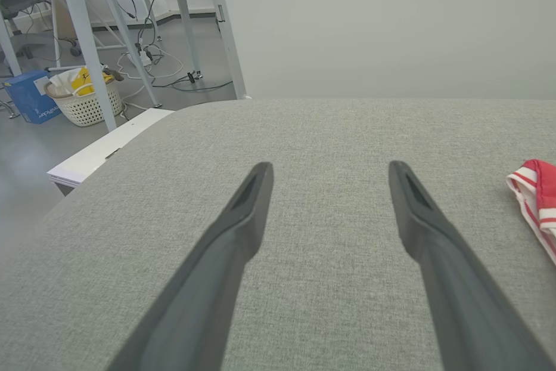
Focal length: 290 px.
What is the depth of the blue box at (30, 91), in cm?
125.8
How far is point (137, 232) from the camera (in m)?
0.25
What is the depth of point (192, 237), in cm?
23.6
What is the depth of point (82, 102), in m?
1.17
